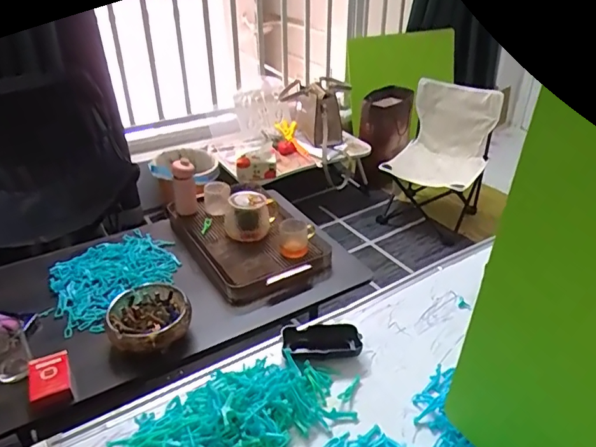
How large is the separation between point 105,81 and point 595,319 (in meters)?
1.090

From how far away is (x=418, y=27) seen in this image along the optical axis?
2.328 metres

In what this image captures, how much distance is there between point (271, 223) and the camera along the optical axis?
1090 mm

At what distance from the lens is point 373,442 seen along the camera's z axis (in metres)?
0.546

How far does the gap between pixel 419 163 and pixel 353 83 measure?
0.618 m

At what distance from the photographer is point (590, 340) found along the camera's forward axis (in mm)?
514

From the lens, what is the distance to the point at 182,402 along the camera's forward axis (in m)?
0.587

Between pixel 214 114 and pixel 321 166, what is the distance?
0.504 meters

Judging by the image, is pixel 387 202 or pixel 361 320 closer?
pixel 361 320

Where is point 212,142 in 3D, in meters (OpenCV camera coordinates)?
(-0.335, -0.318, 1.871)

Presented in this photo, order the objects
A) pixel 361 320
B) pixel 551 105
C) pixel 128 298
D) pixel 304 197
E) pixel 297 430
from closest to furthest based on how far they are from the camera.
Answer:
pixel 551 105
pixel 297 430
pixel 361 320
pixel 128 298
pixel 304 197

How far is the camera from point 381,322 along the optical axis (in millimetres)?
723

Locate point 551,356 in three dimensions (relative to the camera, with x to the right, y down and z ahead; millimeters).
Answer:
(273, 144, 515)

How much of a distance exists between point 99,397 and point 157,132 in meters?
1.314

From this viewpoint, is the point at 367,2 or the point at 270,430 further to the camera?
the point at 367,2

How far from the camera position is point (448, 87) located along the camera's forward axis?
1770 millimetres

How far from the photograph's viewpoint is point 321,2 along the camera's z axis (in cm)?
202.8

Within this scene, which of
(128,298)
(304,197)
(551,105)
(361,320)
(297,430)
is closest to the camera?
(551,105)

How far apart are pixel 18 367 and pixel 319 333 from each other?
1.696ft

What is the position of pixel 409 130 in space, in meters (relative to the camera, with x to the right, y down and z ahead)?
(0.485, -0.407, 2.087)

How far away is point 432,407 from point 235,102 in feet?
5.213

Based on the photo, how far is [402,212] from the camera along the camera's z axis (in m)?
1.927
